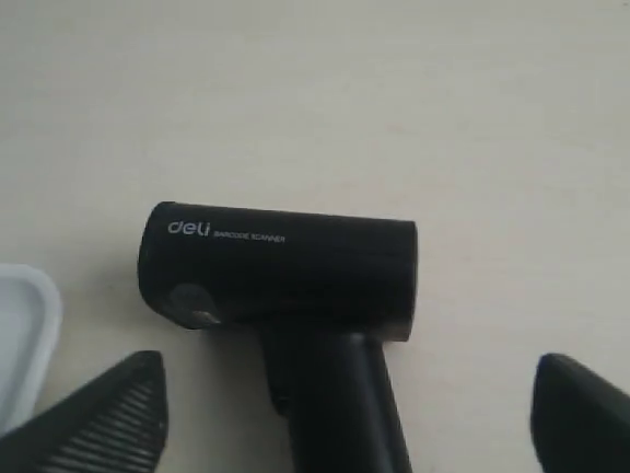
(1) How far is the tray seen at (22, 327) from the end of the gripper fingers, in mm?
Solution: I'd put it at 194 millimetres.
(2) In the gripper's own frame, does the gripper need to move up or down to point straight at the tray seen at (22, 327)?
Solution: Move down.
